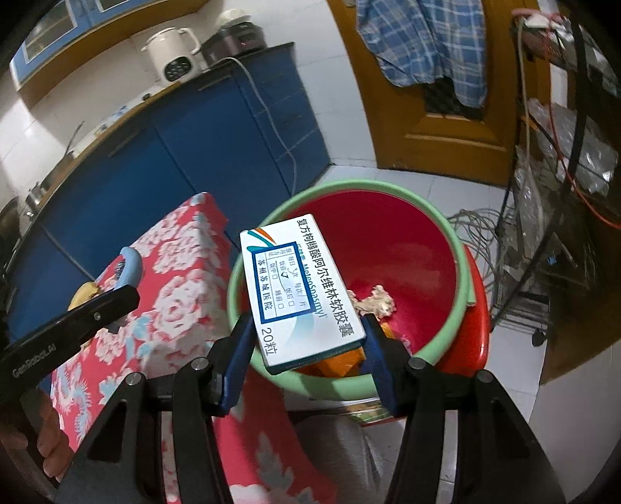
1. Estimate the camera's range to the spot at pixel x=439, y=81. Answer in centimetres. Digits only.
63.9
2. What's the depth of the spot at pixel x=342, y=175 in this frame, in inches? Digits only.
49.6
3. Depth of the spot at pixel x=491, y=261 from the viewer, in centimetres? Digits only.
66.2
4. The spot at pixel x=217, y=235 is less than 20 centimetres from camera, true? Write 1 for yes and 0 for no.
0
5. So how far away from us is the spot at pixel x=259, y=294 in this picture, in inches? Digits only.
4.7
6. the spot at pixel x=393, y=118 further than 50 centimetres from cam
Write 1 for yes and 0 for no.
1
